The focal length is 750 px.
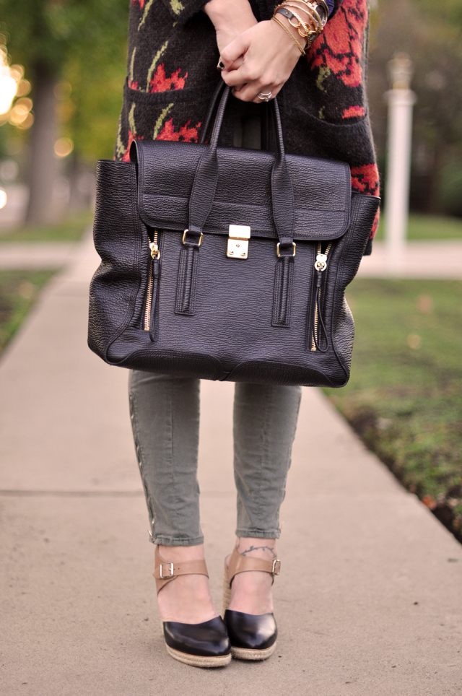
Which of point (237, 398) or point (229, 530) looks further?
point (229, 530)

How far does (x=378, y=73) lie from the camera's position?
956 inches

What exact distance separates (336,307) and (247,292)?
0.62 feet

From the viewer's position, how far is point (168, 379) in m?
1.69

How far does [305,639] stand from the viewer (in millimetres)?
1738

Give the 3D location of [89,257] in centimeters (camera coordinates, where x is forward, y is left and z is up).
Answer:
(1012, 191, 122)

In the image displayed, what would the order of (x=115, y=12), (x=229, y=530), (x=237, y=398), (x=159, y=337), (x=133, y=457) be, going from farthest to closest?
(x=115, y=12), (x=133, y=457), (x=229, y=530), (x=237, y=398), (x=159, y=337)

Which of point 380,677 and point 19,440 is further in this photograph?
point 19,440

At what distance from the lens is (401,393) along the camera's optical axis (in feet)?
12.4

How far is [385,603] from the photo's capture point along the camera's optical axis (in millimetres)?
1901

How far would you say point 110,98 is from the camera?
73.8 feet

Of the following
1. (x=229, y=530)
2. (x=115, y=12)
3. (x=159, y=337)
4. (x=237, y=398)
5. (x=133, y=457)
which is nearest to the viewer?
(x=159, y=337)

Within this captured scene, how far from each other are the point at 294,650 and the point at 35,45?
14085 millimetres

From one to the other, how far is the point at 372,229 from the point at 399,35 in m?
24.3

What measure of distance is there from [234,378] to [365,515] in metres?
1.14

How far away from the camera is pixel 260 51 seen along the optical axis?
146 centimetres

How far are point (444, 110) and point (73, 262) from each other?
1904 centimetres

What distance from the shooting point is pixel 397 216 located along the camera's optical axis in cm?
903

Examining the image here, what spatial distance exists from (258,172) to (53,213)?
18035 mm

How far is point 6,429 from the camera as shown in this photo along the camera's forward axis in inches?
125

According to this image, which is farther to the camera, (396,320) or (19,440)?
(396,320)

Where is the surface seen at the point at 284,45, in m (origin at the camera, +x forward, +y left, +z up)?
(1.48, -0.10, 0.60)

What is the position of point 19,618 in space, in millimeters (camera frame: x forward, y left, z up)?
(1774, 500, -640)
